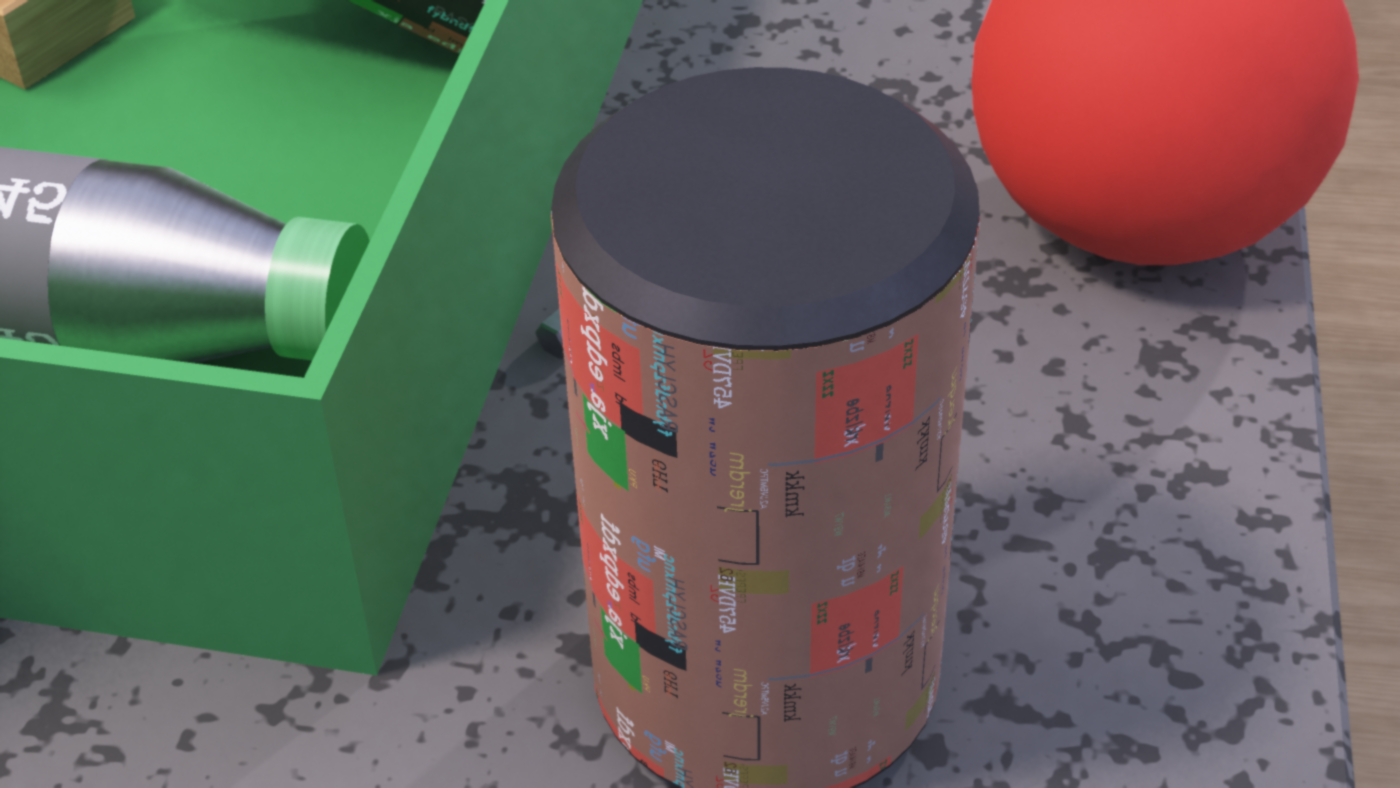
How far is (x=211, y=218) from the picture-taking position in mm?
453

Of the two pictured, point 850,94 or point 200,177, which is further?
point 200,177

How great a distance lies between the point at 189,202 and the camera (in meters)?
0.455

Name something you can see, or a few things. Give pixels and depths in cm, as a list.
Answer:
- bottle (160,263): 44.8 cm

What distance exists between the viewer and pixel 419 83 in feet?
1.810

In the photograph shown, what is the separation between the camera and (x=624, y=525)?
353mm

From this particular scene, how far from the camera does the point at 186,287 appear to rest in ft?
1.472

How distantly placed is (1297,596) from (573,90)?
8.10 inches

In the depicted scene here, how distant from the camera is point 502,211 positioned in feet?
1.534

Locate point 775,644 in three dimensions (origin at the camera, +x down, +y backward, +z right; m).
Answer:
(0.041, -0.359, 0.012)

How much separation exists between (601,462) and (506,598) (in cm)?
9.3

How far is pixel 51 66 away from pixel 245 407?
22.1cm

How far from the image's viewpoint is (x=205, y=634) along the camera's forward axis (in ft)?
1.384

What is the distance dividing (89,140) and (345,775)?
208 mm

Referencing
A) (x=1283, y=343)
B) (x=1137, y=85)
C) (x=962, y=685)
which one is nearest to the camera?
(x=962, y=685)

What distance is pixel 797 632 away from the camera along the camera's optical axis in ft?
1.172

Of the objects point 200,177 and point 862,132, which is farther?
point 200,177

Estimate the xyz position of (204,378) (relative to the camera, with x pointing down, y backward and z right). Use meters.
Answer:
(-0.003, -0.372, -0.085)
